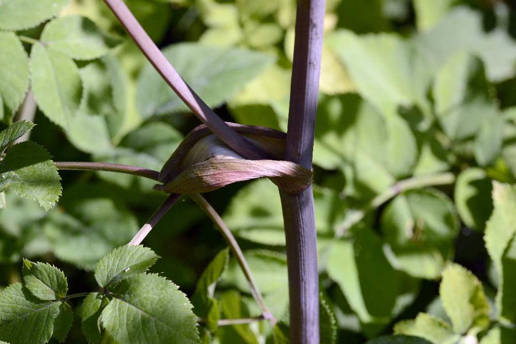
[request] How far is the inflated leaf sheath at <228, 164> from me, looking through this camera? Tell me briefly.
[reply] Around 364 millimetres.
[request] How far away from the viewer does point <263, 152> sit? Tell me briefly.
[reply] Approximately 393 millimetres.
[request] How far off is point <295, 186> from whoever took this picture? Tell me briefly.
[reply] Around 386 millimetres.
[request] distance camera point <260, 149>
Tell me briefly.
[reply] 394 millimetres.
